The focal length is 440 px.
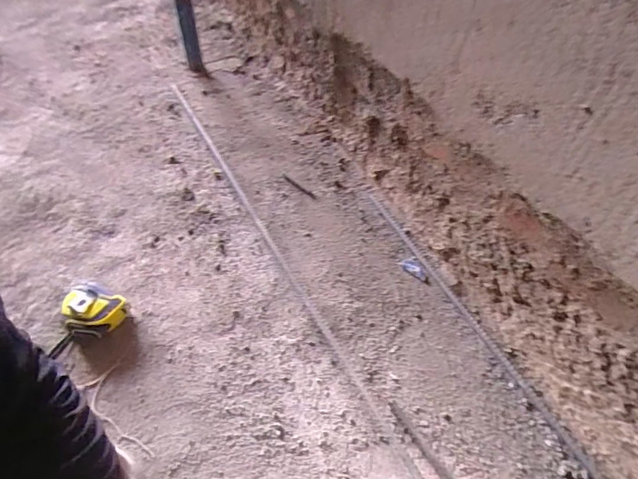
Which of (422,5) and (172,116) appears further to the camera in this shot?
(172,116)

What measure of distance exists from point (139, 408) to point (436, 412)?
0.37m

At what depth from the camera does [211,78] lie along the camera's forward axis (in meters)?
1.05

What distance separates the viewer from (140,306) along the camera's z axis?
0.64 meters

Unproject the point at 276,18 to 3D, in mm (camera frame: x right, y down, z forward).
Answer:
(-92, -480, 966)

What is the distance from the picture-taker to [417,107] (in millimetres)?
631

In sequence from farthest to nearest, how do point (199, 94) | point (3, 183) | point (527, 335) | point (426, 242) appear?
point (199, 94), point (3, 183), point (426, 242), point (527, 335)

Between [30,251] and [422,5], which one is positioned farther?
[30,251]

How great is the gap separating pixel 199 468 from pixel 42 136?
764 millimetres

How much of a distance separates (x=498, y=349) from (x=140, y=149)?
73.7cm

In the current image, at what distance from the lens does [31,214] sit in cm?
78.1

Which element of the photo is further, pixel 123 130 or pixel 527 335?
pixel 123 130

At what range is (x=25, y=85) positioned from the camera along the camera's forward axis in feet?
3.37

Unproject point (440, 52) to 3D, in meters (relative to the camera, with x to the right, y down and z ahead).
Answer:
(0.149, -0.227, 0.541)

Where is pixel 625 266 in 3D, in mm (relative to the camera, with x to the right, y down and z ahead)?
(285, 26, 412)

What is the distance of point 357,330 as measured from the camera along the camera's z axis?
0.63 meters

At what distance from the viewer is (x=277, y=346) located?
611 millimetres

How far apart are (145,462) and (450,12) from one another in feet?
2.04

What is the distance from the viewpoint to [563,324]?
1.729 ft

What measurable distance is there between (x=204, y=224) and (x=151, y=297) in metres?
0.16

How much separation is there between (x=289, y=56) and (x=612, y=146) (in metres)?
0.76

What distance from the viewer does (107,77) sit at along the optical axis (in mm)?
1068

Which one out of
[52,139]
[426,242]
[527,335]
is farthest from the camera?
[52,139]
